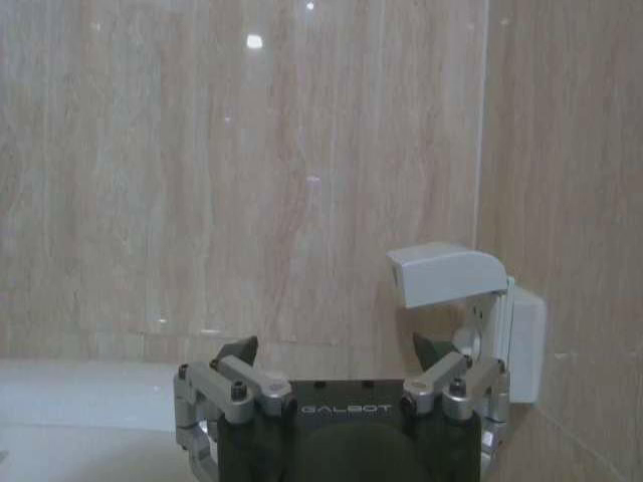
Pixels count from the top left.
Operator: Now find how far pixel (x=259, y=401) is from pixel (x=568, y=174). In cm, please. Answer in JSON.
Robot: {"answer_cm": 30.8}
Operator: Now find how far pixel (x=135, y=71) is from pixel (x=613, y=298). In cm, please. Answer in JSON.
Robot: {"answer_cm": 55.5}
Operator: Now find how far pixel (x=303, y=27) is from pixel (x=241, y=20). In cm, please. Answer in JSON.
Robot: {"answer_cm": 8.4}
Operator: distance from camera to pixel (x=135, y=71) in cm? Answer in JSON.
Robot: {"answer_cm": 43.7}
Operator: Compute the depth difference, pixel (x=241, y=20) minus pixel (x=259, y=401). In cm, please. Answer in JSON.
Robot: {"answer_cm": 30.7}
